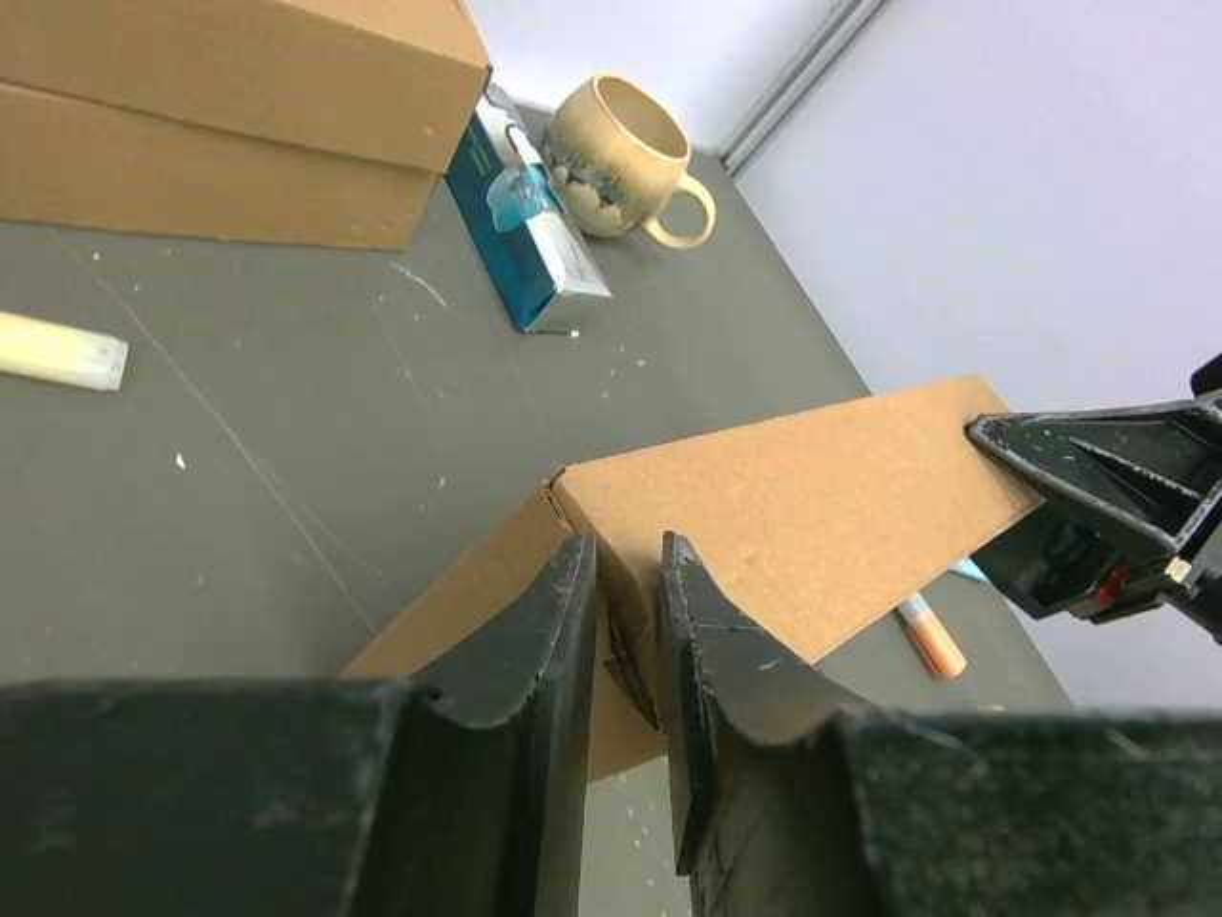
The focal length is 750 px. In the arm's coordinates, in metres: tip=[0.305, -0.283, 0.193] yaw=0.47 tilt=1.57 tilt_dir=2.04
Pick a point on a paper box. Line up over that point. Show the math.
Paper box: at (83, 163)
Where the gripper would land: (625, 556)
Gap right in the picture ≈ -0.173 m
Gap up in the picture ≈ 0.205 m
Picture right, in the arm's axes = (cos(yaw), sin(yaw)) = (cos(0.47), sin(0.47)) = (0.892, 0.453)
Picture up, in the arm's axes = (-sin(yaw), cos(yaw)) = (-0.453, 0.892)
Move = gap right · picture right + gap up · picture up = -0.173 · (0.892, 0.453) + 0.205 · (-0.453, 0.892) = (-0.247, 0.104) m
Target = tip + move = (0.305, -0.283) + (-0.247, 0.104) = (0.058, -0.179) m
Distance to move = √((-0.247)² + 0.104²) = 0.268 m
Lined up to begin with (within 0.02 m)? 0.268 ≥ 0.02, so no
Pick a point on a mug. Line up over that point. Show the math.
Mug: at (617, 151)
Where the gripper would land: (625, 556)
Gap right in the picture ≈ 0.060 m
Gap up in the picture ≈ 0.390 m
Picture right, in the arm's axes = (cos(yaw), sin(yaw)) = (cos(0.47), sin(0.47)) = (0.892, 0.453)
Picture up, in the arm's axes = (-sin(yaw), cos(yaw)) = (-0.453, 0.892)
Move = gap right · picture right + gap up · picture up = 0.060 · (0.892, 0.453) + 0.390 · (-0.453, 0.892) = (-0.123, 0.375) m
Target = tip + move = (0.305, -0.283) + (-0.123, 0.375) = (0.182, 0.092) m
Distance to move = √((-0.123)² + 0.375²) = 0.395 m
Lined up to begin with (within 0.02 m)? 0.395 ≥ 0.02, so no
